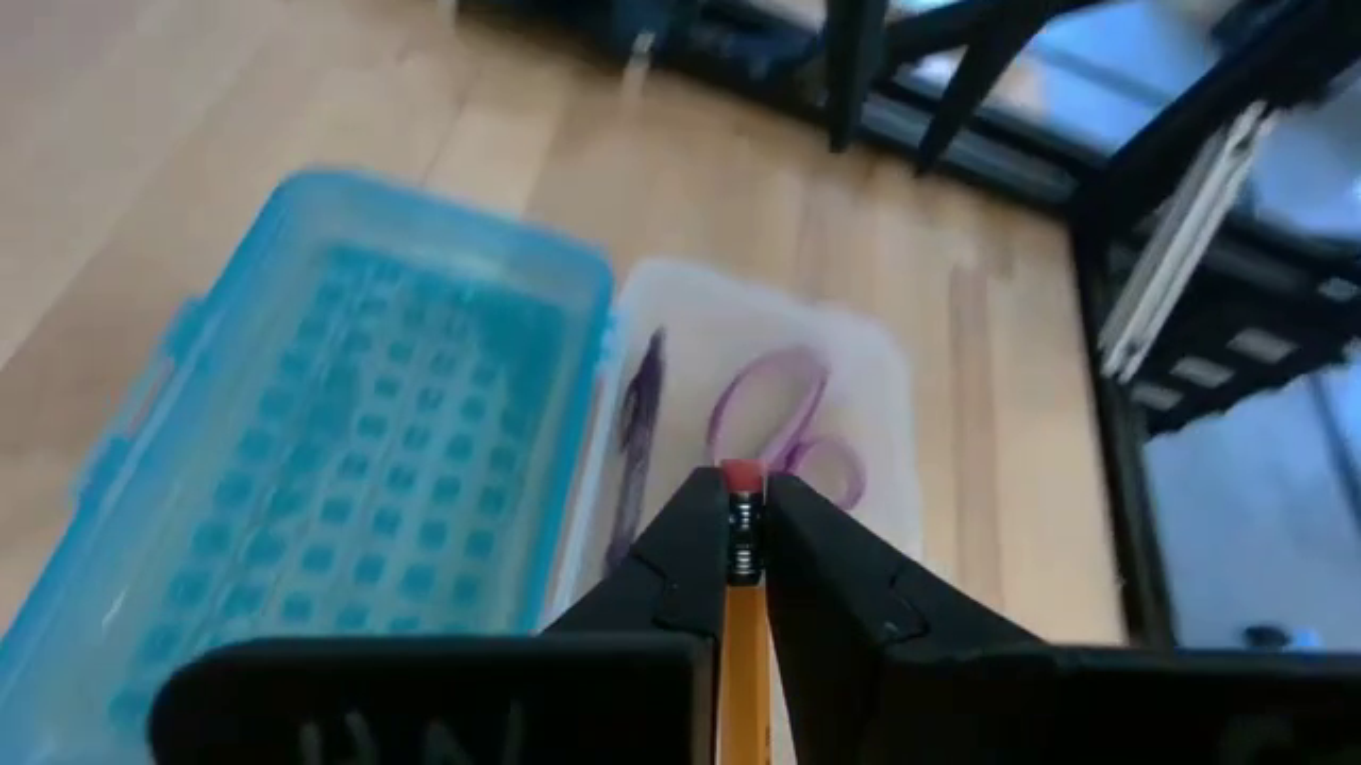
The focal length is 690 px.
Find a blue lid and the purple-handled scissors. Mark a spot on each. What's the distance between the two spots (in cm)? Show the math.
Blue lid: pixel (324, 498), depth ≈ 24.5 cm
Purple-handled scissors: pixel (796, 362), depth ≈ 33.7 cm
Difference in the image plane ≈ 19.1 cm
Depth difference = 33.7 - 24.5 = 9.2 cm
Total distance = sqrt(difference in the image plane^2 + depth difference^2) = sqrt(19.1^2 + 9.2^2) = 21.2 cm
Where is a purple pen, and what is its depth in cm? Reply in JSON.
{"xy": [645, 385], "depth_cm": 30.4}
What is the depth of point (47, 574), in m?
0.213
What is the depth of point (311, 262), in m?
0.283
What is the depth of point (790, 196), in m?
0.389
